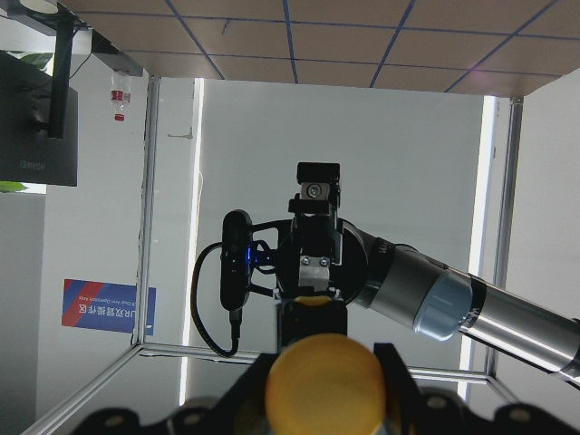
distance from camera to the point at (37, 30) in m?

1.13 metres

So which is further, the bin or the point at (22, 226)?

no bin visible

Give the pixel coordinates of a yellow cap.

(322, 377)

